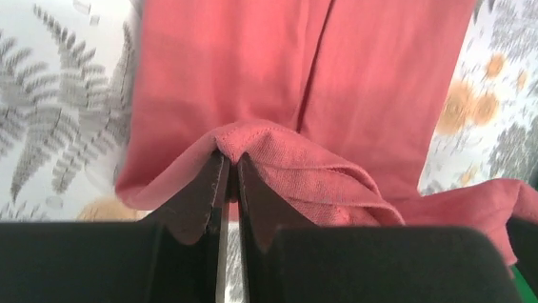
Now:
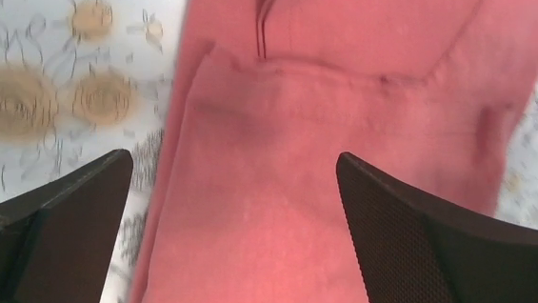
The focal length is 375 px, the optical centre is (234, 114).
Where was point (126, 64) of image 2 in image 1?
out of view
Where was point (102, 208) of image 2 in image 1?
on the gripper
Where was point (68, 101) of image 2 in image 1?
out of view
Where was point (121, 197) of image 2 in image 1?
on the gripper
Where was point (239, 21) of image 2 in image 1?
out of view
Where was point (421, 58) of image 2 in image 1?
out of view
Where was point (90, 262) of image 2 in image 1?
on the gripper
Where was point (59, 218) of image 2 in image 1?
on the gripper
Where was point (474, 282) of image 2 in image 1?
on the gripper
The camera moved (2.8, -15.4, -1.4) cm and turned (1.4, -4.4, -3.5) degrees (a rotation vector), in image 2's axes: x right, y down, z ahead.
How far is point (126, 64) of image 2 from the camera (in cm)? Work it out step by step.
Match in image 1: out of view, so can't triangulate
Depth ≈ 18.6 cm
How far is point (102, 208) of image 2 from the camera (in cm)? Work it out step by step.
Match in image 1: it moves with the camera, so can't triangulate
Depth ≈ 12.1 cm
